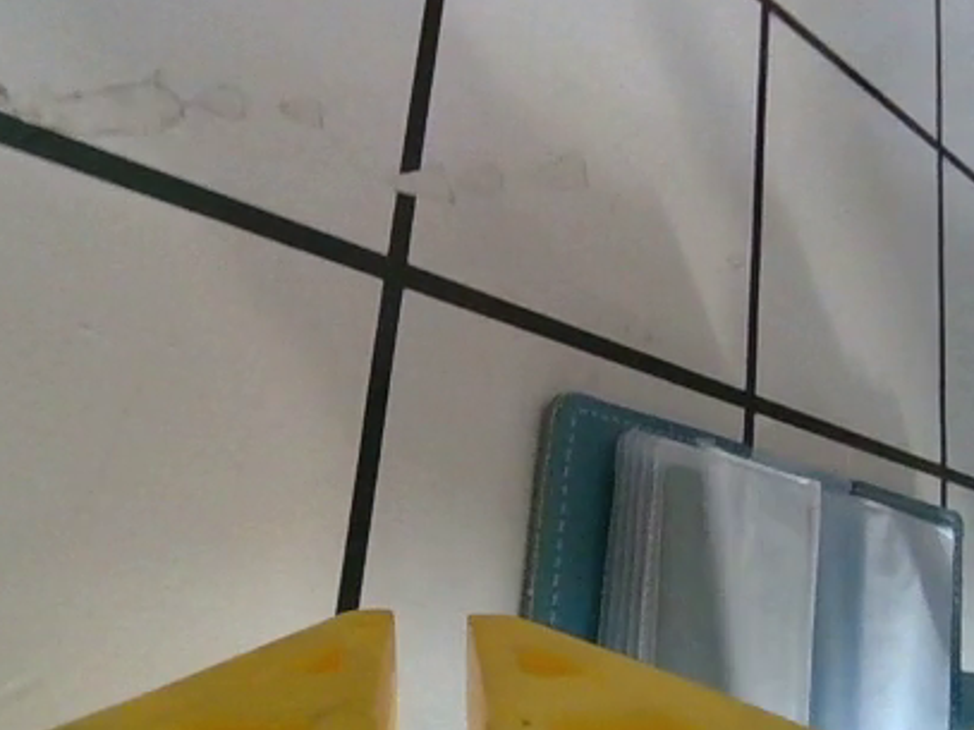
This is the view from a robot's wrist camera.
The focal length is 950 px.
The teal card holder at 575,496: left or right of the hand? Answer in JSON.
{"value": "right"}

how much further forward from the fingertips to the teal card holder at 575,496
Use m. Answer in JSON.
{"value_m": 0.06}

